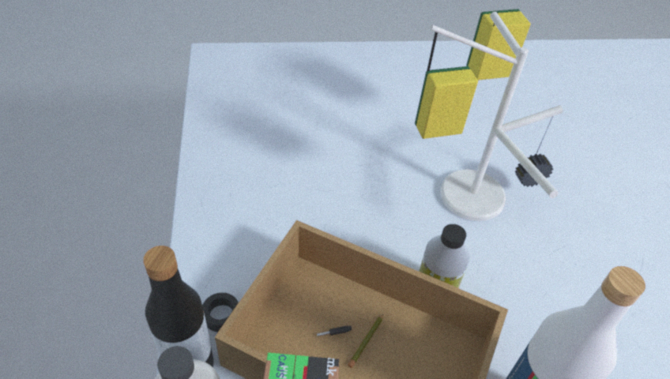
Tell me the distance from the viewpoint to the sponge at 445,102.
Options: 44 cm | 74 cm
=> 74 cm
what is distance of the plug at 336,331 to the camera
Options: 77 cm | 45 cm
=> 77 cm
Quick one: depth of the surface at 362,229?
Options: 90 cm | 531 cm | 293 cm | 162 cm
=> 90 cm
